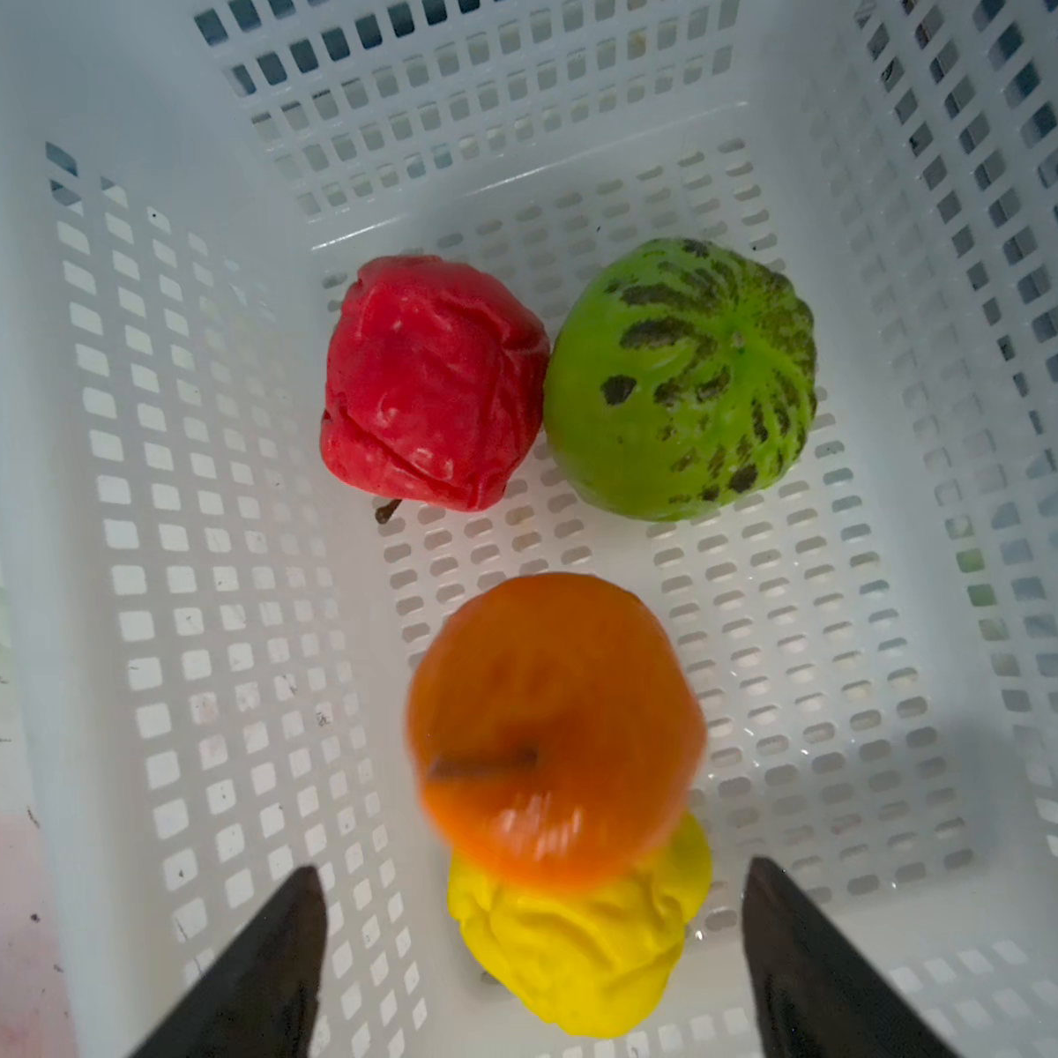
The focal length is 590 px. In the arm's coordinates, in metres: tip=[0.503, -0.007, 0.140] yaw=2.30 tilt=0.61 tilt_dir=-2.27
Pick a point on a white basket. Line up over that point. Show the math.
White basket: at (11, 457)
Spot straight below the gripper: (551, 744)
Error right in the image ~ -0.112 m
Error up in the image ~ 0.072 m
Image right, in the arm's axes = (cos(yaw), sin(yaw)) = (cos(2.30), sin(2.30)) = (-0.666, 0.746)
Image up, in the arm's axes = (-sin(yaw), cos(yaw)) = (-0.746, -0.666)
Move = error right * image right + error up * image up = -0.112 * (-0.666, 0.746) + 0.072 * (-0.746, -0.666) = (0.021, -0.132) m
New position = tip + move = (0.503, -0.007) + (0.021, -0.132) = (0.524, -0.139) m
Distance to move = sqrt(0.021**2 + (-0.132)**2) = 0.134 m
Lined up before the move (within 0.02 m)? 0.134 >= 0.02, so no
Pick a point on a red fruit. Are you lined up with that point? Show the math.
Red fruit: at (428, 385)
Spot straight below the gripper: (551, 744)
Error right in the image ~ -0.029 m
Error up in the image ~ 0.098 m
Image right, in the arm's axes = (cos(yaw), sin(yaw)) = (cos(2.30), sin(2.30)) = (-0.666, 0.746)
Image up, in the arm's axes = (-sin(yaw), cos(yaw)) = (-0.746, -0.666)
Move = error right * image right + error up * image up = -0.029 * (-0.666, 0.746) + 0.098 * (-0.746, -0.666) = (-0.054, -0.087) m
New position = tip + move = (0.503, -0.007) + (-0.054, -0.087) = (0.449, -0.094) m
Distance to move = sqrt((-0.054)**2 + (-0.087)**2) = 0.102 m
Lined up (within 0.02 m)? 0.102 >= 0.02, so no
